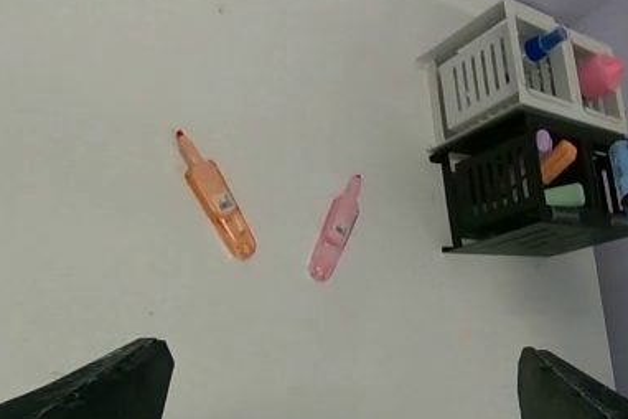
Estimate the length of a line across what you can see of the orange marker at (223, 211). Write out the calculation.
Physical size: about 11.5 cm
Endpoints: (177, 130), (249, 256)
Size in the image = sqrt((249 - 177)^2 + (256 - 130)^2) = 145 px
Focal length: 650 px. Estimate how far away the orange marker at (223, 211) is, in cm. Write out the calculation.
Depth = focal length * physical size / size in the image = 650 * 11.5 / 145 = 51.6 cm
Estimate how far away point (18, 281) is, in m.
0.429
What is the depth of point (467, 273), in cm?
70.1
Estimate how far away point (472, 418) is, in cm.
66.4
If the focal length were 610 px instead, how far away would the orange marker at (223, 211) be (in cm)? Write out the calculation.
Depth = focal length * physical size / size in the image = 610 * 11.5 / 145 = 48.4 cm
